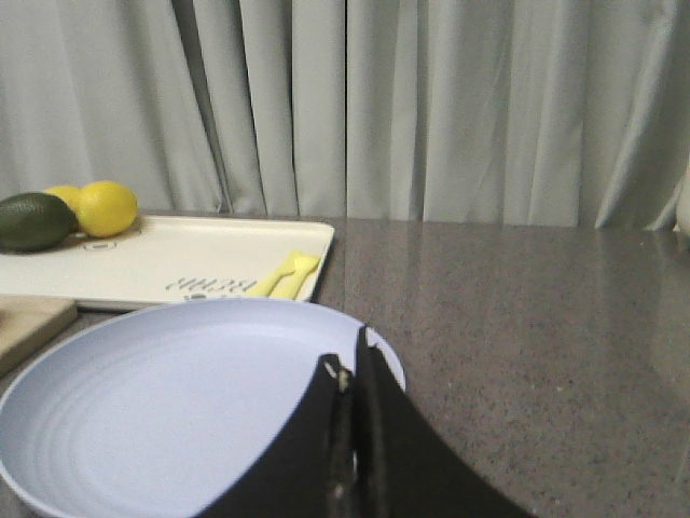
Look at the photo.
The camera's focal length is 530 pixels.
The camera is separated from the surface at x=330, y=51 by 713 mm.
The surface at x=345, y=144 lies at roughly 764 mm from the camera.
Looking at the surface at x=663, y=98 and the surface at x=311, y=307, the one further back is the surface at x=663, y=98.
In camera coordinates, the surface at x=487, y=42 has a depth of 691 mm.
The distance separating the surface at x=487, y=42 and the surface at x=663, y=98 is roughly 235 mm.
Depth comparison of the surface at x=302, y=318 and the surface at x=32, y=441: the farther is the surface at x=302, y=318.
